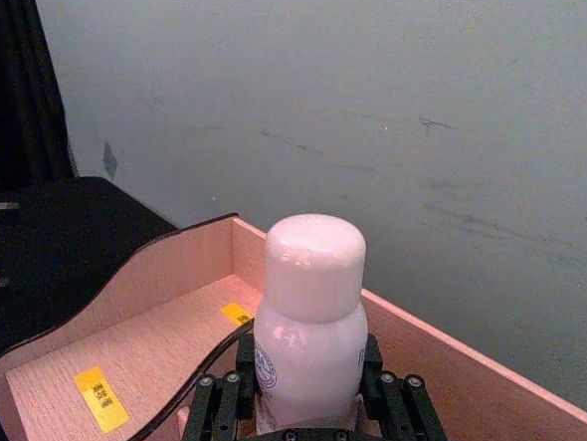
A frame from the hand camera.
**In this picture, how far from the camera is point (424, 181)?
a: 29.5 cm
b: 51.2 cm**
a

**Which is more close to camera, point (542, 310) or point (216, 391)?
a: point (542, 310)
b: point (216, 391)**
b

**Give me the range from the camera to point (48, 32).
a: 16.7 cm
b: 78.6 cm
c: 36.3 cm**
b

